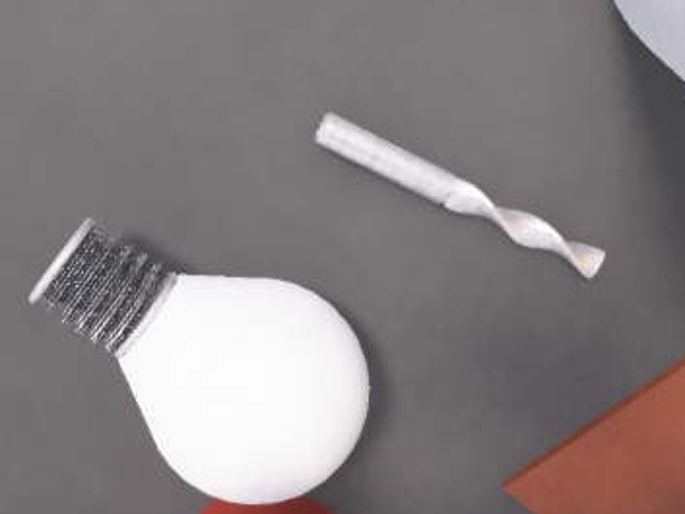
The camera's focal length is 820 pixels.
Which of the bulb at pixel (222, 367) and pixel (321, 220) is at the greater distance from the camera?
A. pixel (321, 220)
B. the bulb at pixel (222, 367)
A.
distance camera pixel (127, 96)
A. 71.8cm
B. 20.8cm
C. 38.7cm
B.
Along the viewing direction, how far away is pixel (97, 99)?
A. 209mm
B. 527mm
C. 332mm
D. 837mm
A.
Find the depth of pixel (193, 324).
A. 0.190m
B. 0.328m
A.
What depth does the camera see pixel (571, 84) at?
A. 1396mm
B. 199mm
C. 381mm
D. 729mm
B.
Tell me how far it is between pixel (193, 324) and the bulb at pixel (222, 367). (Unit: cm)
1.3cm.
